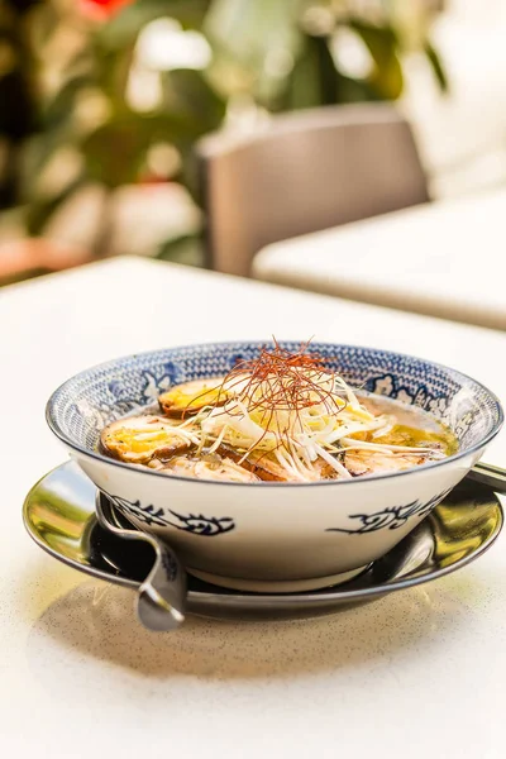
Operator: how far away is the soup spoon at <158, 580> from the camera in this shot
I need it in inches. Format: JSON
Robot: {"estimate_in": 26.2}
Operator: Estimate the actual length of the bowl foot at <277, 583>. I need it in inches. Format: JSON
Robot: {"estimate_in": 3.3}
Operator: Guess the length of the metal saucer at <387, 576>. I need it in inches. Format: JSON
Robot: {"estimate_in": 8.8}
